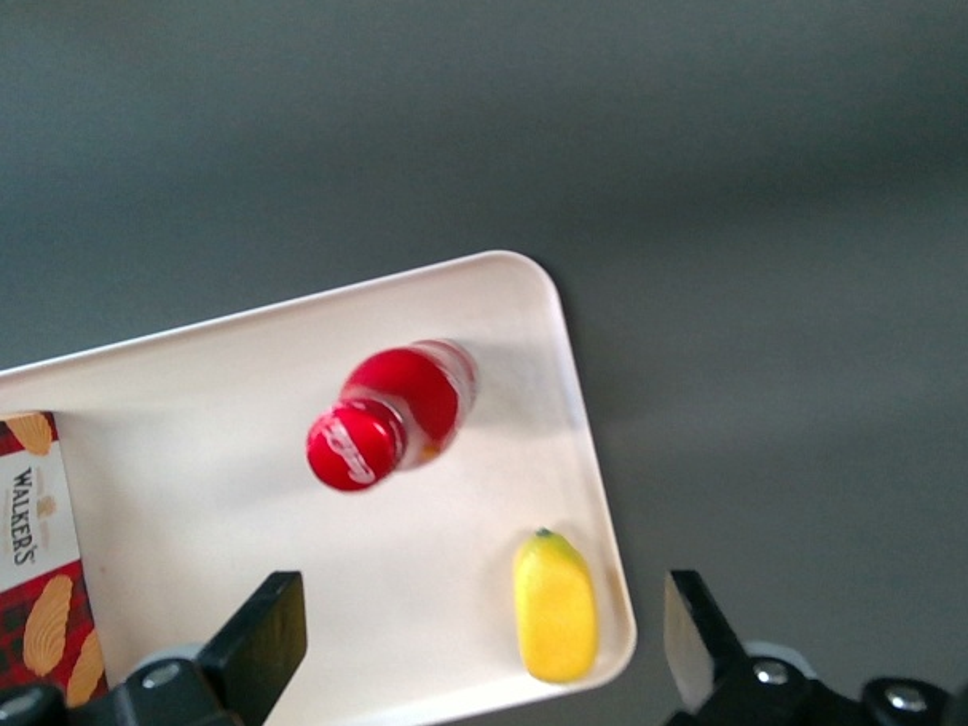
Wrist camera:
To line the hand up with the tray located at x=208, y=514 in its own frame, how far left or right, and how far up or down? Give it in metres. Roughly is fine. Left by 0.18 metres, then down by 0.06 metres
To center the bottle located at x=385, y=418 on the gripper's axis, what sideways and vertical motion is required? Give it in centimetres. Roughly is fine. Left by 3 centimetres, then up by 3 centimetres
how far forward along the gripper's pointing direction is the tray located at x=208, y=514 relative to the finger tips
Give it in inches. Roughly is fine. 8 inches
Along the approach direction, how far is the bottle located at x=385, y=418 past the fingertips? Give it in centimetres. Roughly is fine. 4 centimetres
